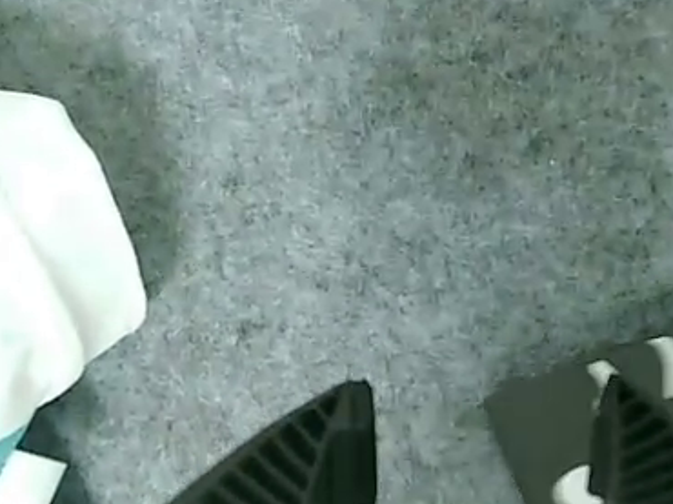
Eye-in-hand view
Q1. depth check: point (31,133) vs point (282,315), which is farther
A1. point (282,315)

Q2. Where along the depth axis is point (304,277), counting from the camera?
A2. about 192 millimetres

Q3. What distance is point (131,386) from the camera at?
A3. about 199 millimetres

